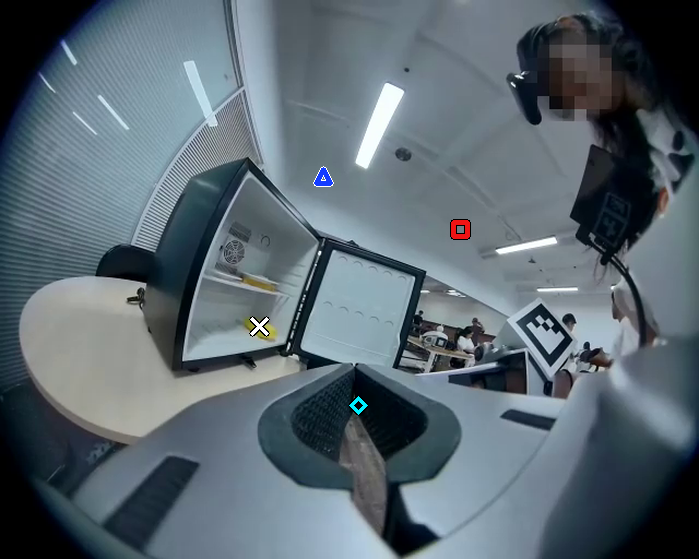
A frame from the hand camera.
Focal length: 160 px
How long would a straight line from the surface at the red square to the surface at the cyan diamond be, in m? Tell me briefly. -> Looks like 4.25 m.
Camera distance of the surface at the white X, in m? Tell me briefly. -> Approximately 0.52 m.
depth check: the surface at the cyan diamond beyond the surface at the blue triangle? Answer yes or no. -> no
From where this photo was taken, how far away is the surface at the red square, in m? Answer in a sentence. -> The surface at the red square sits about 3.29 m away.
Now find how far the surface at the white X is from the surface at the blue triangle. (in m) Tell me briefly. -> Close to 3.23 m.
